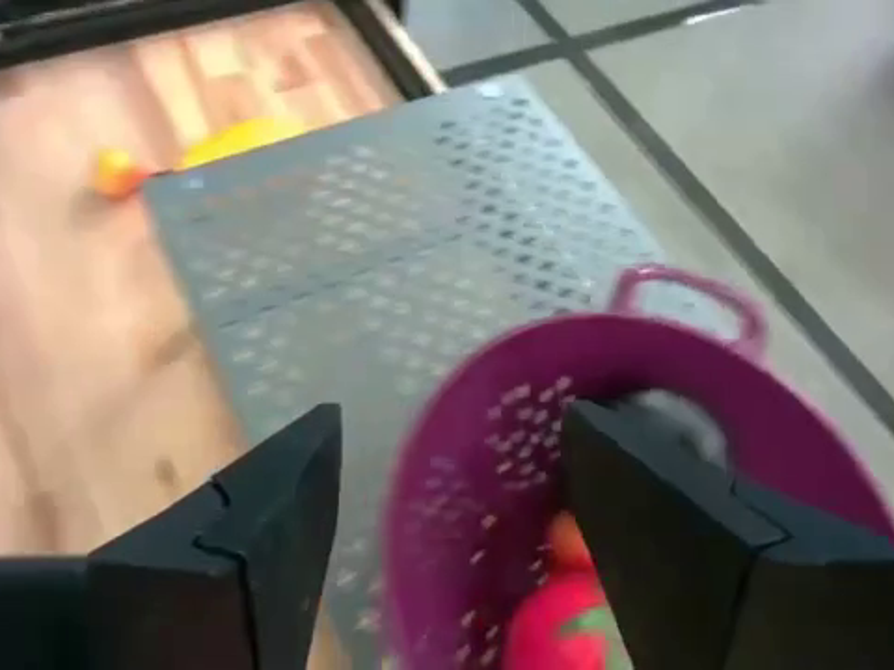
| gripper translation to the red fruit seen at (x=563, y=635) | Right by 1.2 inches, down by 3.1 inches and forward by 1.1 inches. |
| the purple perforated bowl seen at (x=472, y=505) offset left or right of the fingertips | Right by 0.4 inches. |
| vertical TCP jog to the purple perforated bowl in wrist frame | Down by 2.9 inches. |
